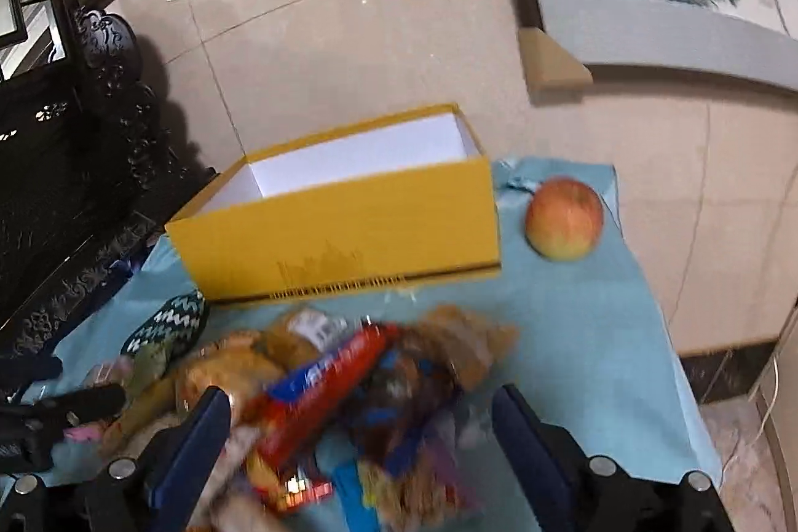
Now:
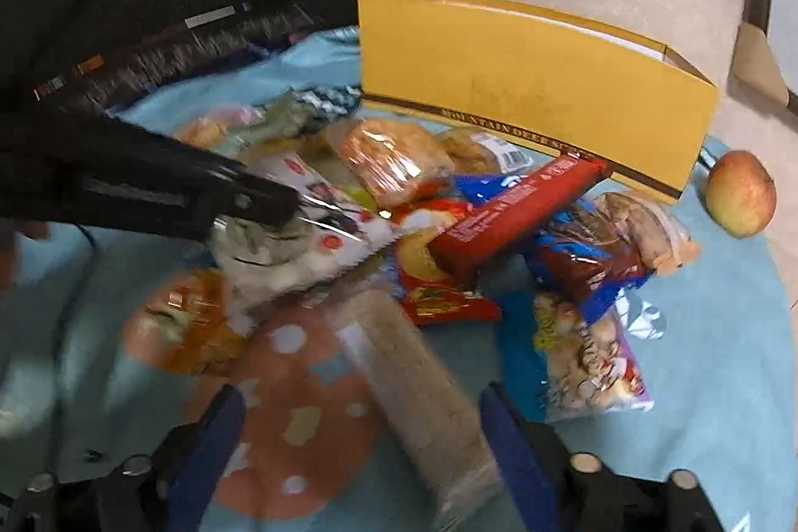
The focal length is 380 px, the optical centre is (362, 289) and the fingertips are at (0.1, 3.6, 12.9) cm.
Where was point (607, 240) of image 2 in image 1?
[409, 386]
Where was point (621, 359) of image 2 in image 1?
[440, 487]
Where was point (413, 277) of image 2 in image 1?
[258, 487]
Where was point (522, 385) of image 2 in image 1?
out of view
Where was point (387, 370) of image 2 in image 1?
out of view
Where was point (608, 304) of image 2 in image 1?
[414, 446]
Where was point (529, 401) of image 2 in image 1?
out of view
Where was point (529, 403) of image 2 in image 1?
out of view
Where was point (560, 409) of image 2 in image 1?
out of view
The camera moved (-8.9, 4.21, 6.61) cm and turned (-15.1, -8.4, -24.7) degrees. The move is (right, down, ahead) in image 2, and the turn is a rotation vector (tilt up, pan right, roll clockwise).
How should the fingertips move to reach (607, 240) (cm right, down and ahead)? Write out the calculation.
In image 1: (409, 386)
Lens distortion: too large to triangulate
Estimated depth ~ 17.2 cm
Right of the camera ~ 13.1 cm
Down from the camera ~ -2.6 cm
From the fingertips = (right, down, depth) - fingertips = (13.1, -2.6, 17.2) - (0.1, 3.6, 12.9) = (13.0, -6.2, 4.3) cm
Would closing now pinch that exact spot? no
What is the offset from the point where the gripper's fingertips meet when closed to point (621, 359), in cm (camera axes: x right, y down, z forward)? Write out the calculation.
In image 1: (440, 487)
Lens distortion: too large to triangulate
Estimated depth ~ 14.6 cm
Right of the camera ~ 12.2 cm
Down from the camera ~ 3.3 cm
From the fingertips = (right, down, depth) - fingertips = (12.2, 3.3, 14.6) - (0.1, 3.6, 12.9) = (12.1, -0.3, 1.7) cm
Would closing now pinch that exact spot? no
